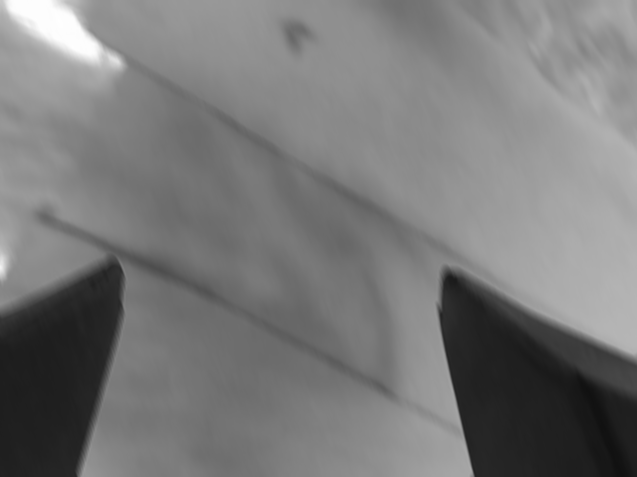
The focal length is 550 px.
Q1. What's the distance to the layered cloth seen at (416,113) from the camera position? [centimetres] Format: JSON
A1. {"estimate_cm": 23.6}

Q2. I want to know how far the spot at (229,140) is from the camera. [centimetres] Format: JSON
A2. {"estimate_cm": 21.5}

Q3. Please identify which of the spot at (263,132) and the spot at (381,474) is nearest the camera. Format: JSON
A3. {"estimate": "spot at (263,132)"}

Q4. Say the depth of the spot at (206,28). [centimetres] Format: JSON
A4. {"estimate_cm": 20.3}

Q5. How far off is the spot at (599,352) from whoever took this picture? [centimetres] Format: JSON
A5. {"estimate_cm": 9.2}

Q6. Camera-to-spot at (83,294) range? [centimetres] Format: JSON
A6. {"estimate_cm": 12.2}

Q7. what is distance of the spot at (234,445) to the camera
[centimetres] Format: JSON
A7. {"estimate_cm": 24.3}

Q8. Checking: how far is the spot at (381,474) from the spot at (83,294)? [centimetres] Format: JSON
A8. {"estimate_cm": 19.7}

